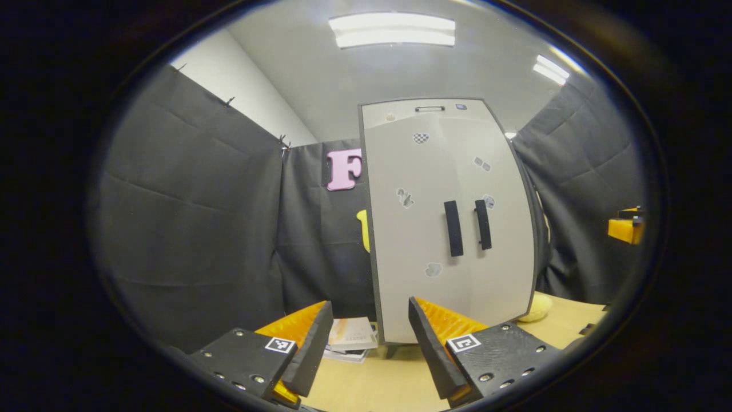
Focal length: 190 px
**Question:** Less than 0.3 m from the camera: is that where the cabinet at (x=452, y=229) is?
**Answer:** nope

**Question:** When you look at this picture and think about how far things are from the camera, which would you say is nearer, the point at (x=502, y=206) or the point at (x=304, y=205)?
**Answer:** That's the point at (x=502, y=206).

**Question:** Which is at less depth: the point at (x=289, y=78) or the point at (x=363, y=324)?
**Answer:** The point at (x=363, y=324), by the look of it.

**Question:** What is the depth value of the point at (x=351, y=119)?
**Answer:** 2.645 m, roughly.

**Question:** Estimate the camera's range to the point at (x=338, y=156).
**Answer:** About 1.239 m from the camera.

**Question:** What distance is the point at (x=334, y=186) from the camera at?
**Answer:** I'd say 1.169 m.

